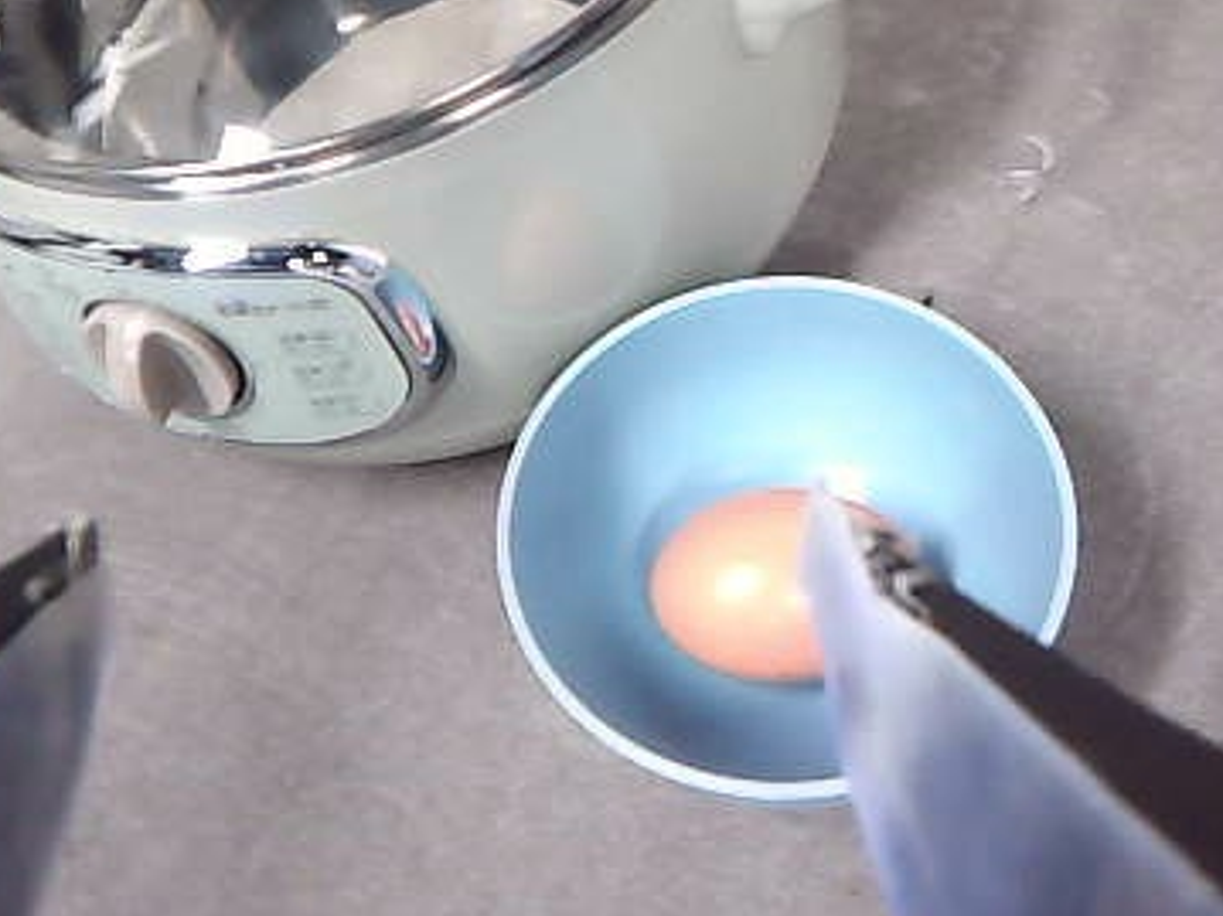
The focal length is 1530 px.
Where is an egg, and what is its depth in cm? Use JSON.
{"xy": [734, 583], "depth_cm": 33.8}
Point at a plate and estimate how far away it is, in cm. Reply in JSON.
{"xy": [955, 406], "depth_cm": 34.8}
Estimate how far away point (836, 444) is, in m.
0.371
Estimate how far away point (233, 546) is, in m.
0.418
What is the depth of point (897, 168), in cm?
43.8
